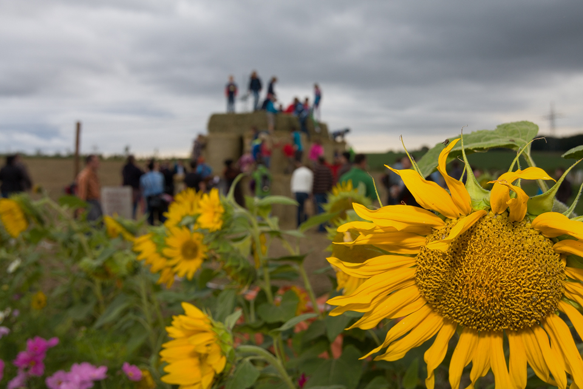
Prompt: What width must the gripper clear to close on the yellow sunflower petal seen at (398,216)?
Response: 0.020 m.

Prompt: So how far is the green sunflower leaf seen at (481,142) from the green sepal seen at (474,184)?
Response: 0.051 m.

